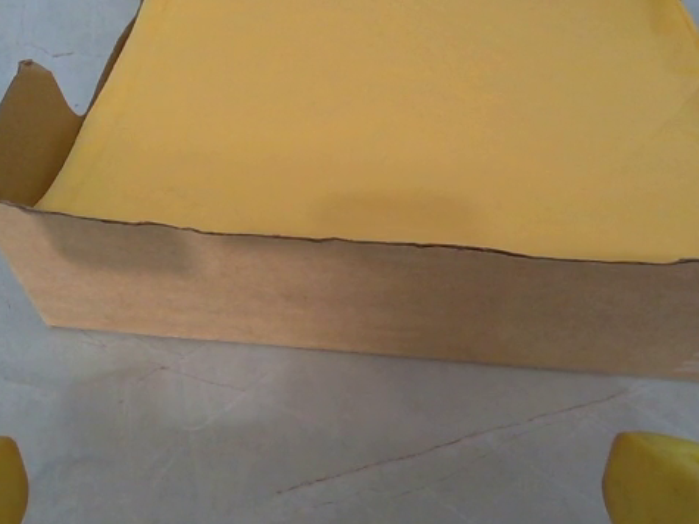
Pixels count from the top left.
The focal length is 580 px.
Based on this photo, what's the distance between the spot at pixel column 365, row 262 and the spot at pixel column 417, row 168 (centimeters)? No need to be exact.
Approx. 6cm.

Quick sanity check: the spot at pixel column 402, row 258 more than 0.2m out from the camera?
No.

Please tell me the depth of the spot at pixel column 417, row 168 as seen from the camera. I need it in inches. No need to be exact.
Approx. 7in.

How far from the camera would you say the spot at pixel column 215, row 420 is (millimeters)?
Approx. 154mm.

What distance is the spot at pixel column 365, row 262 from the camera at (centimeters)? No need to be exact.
Approx. 13cm.

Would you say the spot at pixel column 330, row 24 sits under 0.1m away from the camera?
No.

